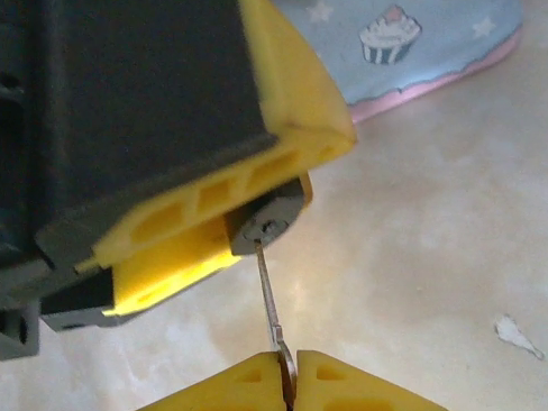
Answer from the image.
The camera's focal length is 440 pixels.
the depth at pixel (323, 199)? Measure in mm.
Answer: 150
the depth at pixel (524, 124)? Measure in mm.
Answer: 123
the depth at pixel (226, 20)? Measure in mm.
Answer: 80
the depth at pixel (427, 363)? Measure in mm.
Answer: 113
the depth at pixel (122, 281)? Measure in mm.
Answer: 103
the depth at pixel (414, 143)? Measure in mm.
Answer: 140
